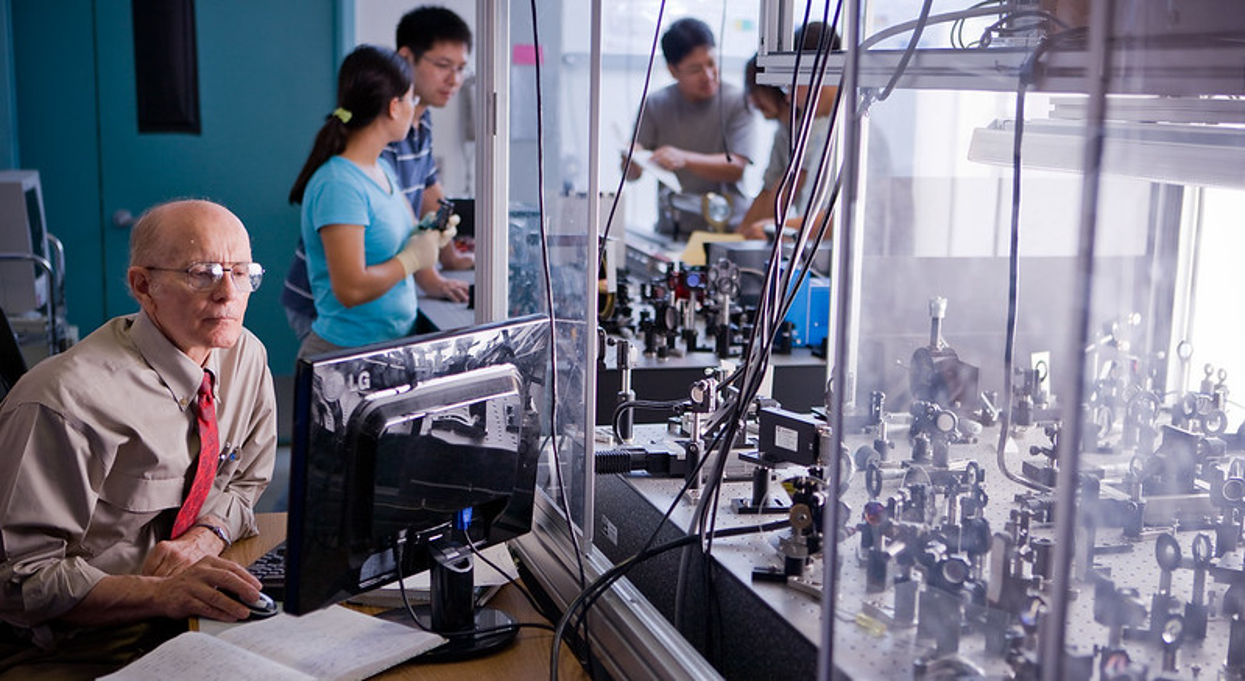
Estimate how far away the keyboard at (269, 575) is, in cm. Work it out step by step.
Edges: (279, 543), (279, 601)
Actual span ≈ 8.6 cm
Apparent span = 601 - 543 = 58 px
Focal length ≈ 1150 px
Depth = focal length · actual span / apparent span = 1150 · 8.6 / 58 = 170.5 cm
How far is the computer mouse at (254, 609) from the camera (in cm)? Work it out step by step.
Edges: (221, 590), (278, 613)
Actual span ≈ 8.5 cm
Apparent span = √((278 - 221)² + (613 - 590)²) = 61 px
Depth = focal length · actual span / apparent span = 1150 · 8.5 / 61 = 160.2 cm
